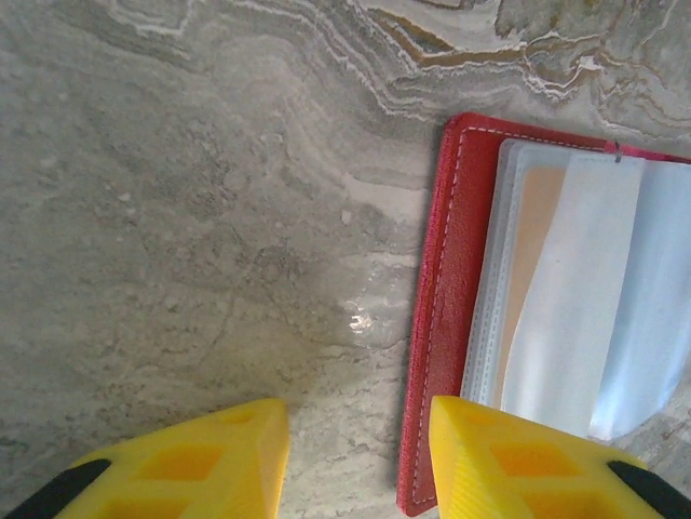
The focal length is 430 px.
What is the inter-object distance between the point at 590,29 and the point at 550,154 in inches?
1.64

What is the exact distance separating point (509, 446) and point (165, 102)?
0.256 feet

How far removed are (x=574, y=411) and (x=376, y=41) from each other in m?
0.12

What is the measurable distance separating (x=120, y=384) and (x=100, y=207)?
3.1 cm

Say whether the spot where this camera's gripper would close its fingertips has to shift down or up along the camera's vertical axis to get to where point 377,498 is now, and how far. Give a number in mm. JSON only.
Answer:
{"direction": "down", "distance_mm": 31}

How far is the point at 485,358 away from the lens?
109 mm

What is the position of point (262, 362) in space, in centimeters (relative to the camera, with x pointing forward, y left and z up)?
(8.7, 1.8, -2.1)

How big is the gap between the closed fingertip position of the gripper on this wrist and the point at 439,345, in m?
0.03

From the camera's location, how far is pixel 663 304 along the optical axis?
15.2 centimetres

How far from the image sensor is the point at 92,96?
6.1 cm

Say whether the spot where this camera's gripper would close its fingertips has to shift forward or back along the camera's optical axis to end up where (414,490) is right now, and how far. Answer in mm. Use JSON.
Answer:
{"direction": "forward", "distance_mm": 20}

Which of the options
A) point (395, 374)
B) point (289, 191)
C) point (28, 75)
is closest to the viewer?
point (28, 75)

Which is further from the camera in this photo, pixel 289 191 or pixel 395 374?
pixel 395 374

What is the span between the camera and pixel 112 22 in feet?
0.20

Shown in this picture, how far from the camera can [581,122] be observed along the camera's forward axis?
12.0 cm

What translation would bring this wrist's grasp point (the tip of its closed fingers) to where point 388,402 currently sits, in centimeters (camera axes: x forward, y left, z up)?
(1.6, -0.8, -0.2)

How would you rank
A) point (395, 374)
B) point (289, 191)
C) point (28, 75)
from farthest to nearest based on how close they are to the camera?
point (395, 374)
point (289, 191)
point (28, 75)

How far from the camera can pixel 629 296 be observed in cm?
14.0

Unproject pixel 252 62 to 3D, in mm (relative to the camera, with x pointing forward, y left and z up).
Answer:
(71, 17, 33)

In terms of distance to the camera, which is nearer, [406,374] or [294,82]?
[294,82]

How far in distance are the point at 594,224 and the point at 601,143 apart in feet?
0.09

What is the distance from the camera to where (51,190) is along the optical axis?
0.202ft

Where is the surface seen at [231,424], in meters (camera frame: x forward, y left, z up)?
(0.076, 0.021, -0.029)

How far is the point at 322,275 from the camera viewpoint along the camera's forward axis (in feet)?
0.29

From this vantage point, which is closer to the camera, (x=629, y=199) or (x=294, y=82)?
(x=294, y=82)

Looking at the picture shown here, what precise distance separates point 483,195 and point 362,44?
0.04 meters

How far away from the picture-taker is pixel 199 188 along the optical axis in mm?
72
